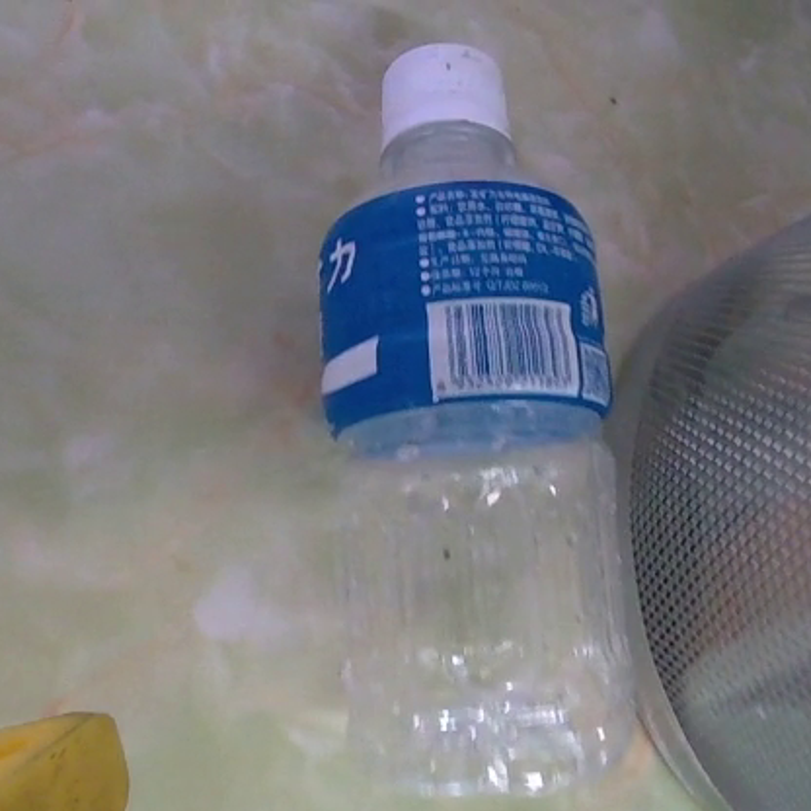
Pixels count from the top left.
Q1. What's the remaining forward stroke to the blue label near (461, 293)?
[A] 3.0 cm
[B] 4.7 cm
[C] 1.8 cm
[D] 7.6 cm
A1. D

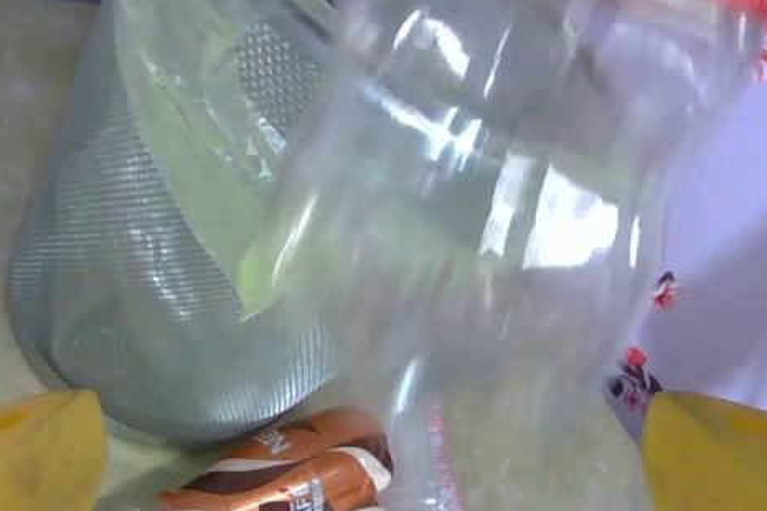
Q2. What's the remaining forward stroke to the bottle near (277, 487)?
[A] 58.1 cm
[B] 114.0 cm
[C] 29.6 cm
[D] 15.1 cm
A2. D

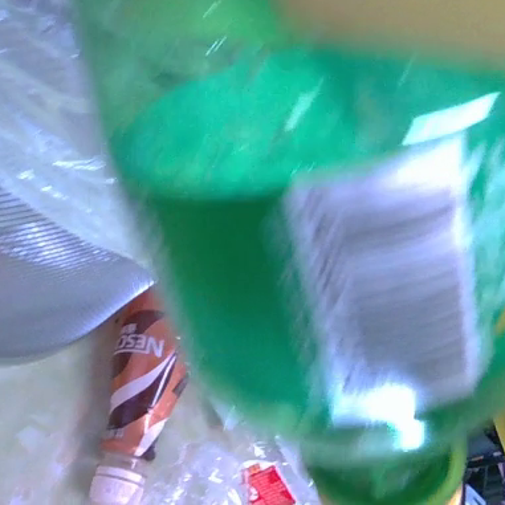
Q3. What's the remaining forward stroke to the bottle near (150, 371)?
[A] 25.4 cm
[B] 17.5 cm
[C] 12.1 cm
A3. B

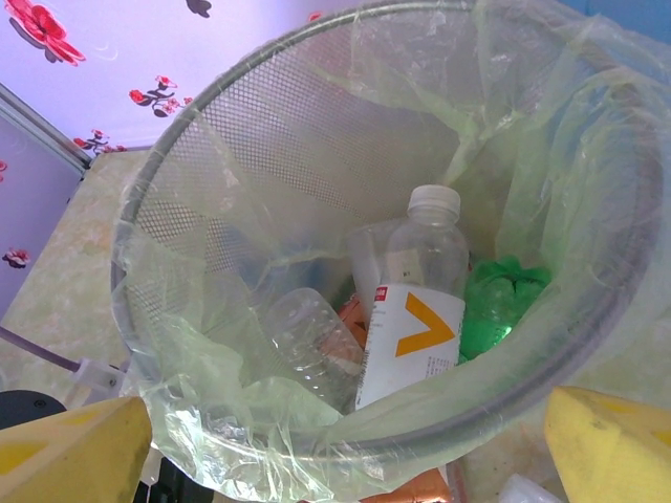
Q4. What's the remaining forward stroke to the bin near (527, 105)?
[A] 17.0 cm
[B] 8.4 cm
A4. A

